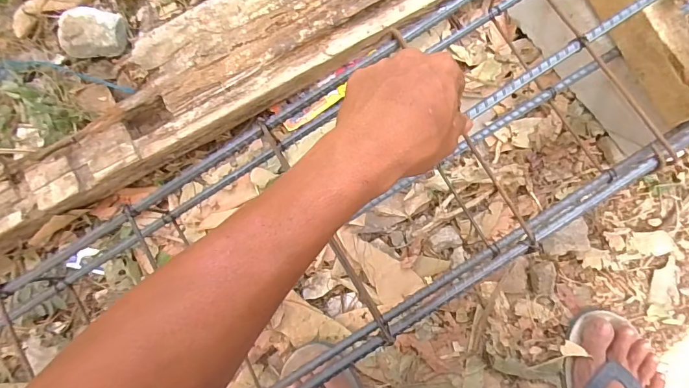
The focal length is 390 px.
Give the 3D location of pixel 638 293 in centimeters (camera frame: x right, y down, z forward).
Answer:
(38.0, 12.9, 50.9)

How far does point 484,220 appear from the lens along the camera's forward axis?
0.53m

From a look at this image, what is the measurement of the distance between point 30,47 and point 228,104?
0.33 metres

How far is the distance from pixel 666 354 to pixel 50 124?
88.3 centimetres

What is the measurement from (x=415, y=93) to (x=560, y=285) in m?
0.40

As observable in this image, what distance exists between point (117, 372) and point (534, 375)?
1.616 ft

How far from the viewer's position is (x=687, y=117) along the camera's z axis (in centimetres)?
39.6

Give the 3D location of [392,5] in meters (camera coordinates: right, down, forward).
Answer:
(0.062, -0.245, 0.511)

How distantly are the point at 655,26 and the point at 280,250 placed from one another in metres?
0.42

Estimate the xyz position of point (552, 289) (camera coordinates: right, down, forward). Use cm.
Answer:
(27.4, 12.5, 51.9)

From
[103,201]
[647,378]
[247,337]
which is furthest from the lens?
[103,201]

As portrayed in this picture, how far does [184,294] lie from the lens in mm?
190

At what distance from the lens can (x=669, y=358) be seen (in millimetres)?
501

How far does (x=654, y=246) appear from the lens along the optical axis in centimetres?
51.2

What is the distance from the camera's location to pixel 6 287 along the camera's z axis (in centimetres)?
37.4

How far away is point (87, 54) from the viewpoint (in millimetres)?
562

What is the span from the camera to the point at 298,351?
51.7cm

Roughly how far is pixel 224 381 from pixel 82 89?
53.9cm

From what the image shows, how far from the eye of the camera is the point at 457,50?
1.780 feet

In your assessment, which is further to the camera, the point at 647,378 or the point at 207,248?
the point at 647,378

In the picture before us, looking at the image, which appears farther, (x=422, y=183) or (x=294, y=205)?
(x=422, y=183)

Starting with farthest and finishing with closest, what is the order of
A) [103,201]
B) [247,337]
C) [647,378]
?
[103,201], [647,378], [247,337]

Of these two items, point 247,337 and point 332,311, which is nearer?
point 247,337
